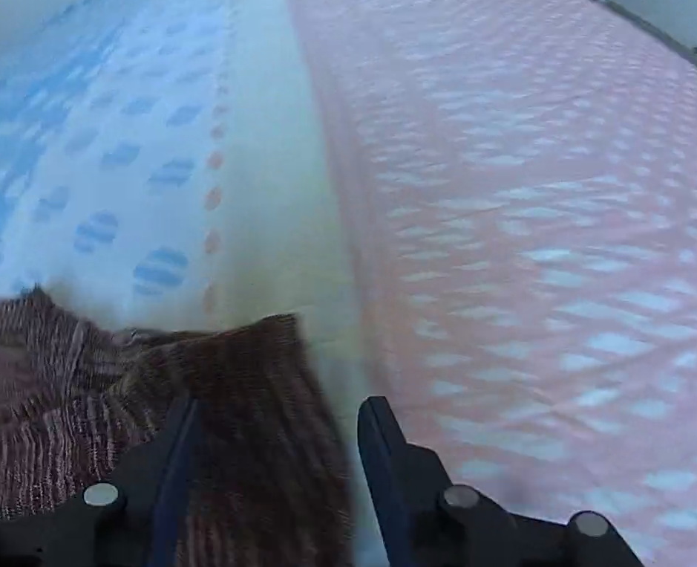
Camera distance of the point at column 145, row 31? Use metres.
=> 0.482
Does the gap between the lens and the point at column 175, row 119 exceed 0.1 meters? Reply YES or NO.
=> YES
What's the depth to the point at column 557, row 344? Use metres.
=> 0.159
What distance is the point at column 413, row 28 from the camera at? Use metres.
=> 0.365
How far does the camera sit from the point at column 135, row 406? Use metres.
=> 0.135
